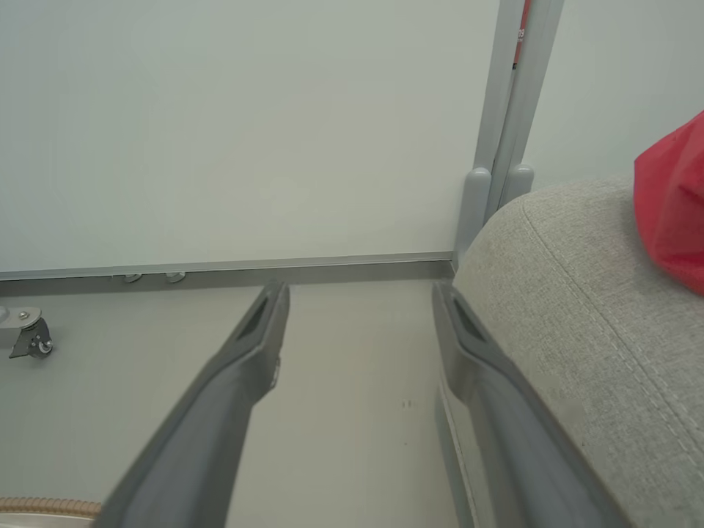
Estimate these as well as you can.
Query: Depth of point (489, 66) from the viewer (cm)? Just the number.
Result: 47.8
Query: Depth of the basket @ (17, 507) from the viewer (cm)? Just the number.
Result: 28.6
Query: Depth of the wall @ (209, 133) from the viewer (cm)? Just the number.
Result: 51.5
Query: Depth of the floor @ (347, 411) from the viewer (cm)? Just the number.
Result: 50.7
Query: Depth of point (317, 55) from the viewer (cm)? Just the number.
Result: 46.2
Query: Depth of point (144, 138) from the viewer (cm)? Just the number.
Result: 51.6
